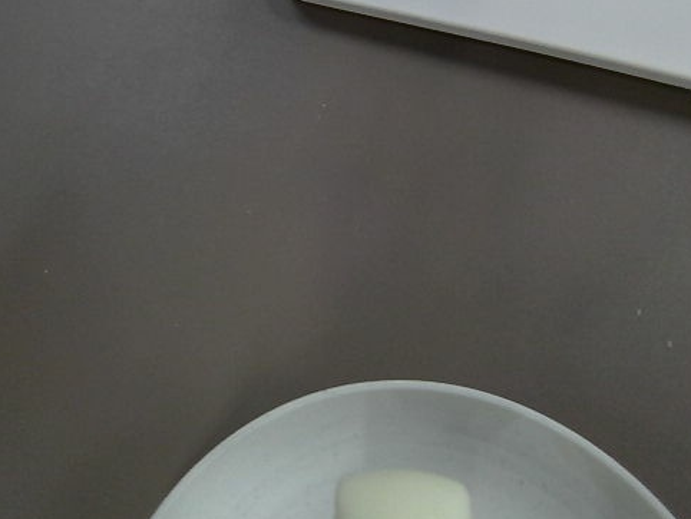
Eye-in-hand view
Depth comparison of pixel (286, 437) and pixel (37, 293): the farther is pixel (37, 293).
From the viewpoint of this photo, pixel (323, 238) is 287 mm away.
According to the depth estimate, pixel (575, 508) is 209 mm from the camera.
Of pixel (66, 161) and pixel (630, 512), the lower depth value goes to pixel (630, 512).
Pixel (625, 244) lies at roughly 253 mm from the camera.
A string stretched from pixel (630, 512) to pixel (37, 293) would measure 264 mm.
